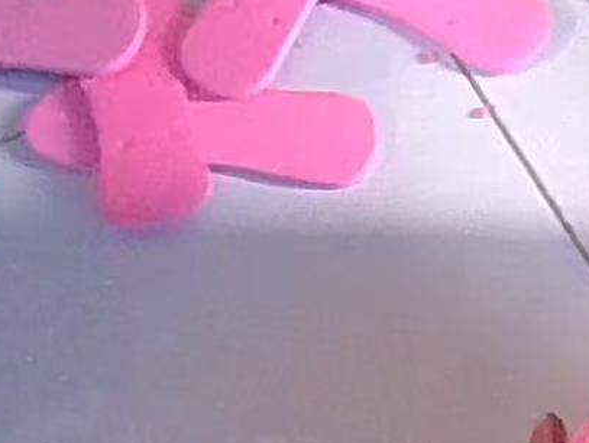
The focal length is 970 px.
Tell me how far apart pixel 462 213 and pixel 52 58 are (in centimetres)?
31.3

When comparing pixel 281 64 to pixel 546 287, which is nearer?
pixel 546 287

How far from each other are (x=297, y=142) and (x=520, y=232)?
168 millimetres

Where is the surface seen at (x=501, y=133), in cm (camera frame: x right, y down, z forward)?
(14.5, -6.1, 67.3)

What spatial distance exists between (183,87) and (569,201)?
0.281m

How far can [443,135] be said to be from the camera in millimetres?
682

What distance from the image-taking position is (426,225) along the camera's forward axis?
2.175ft

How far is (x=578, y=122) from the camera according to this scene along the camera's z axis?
66.1cm

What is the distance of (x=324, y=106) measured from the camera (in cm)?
69.5

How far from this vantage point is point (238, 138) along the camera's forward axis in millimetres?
685

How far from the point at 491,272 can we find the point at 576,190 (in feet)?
0.267

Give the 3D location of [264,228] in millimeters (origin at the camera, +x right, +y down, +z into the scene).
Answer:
(-20, 4, 660)

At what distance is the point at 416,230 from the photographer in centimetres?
66.3

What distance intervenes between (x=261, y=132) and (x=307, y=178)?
0.154ft

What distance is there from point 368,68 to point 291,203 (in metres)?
0.116

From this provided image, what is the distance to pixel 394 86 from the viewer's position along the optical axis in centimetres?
69.4

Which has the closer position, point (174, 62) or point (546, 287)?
point (546, 287)

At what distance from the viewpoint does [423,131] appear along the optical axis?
26.94 inches

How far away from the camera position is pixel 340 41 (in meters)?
0.706

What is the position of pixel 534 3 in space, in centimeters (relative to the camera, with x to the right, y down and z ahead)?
(17.7, -16.1, 70.5)
